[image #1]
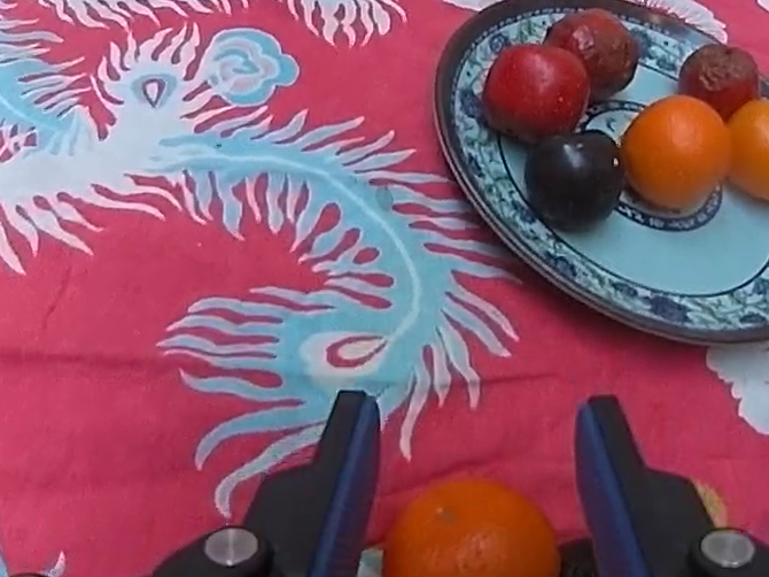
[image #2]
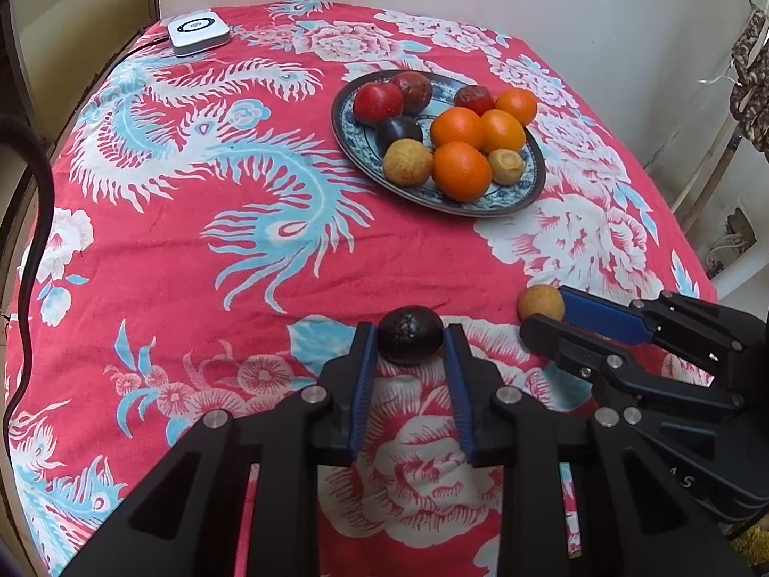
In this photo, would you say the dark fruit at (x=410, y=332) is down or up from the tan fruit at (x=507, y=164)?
down
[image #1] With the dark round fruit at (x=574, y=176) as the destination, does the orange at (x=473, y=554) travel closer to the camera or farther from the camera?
farther
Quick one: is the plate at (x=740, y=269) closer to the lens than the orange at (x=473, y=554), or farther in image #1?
farther
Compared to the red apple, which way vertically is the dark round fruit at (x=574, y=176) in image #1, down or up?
down
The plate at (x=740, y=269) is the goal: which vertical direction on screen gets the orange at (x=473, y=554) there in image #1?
up
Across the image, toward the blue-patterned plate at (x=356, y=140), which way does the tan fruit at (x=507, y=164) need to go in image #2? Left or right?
left
